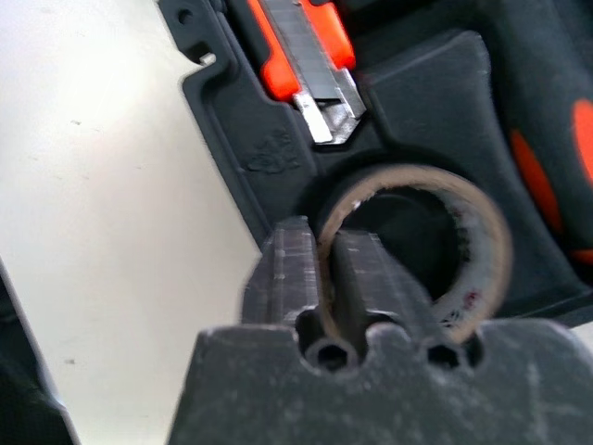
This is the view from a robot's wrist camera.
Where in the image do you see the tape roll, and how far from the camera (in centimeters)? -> (421, 243), 10.6 cm
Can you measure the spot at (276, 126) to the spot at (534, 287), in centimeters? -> 8.5
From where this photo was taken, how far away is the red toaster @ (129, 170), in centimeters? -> Not in the image.
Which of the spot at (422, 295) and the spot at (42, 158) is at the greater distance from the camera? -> spot at (42, 158)
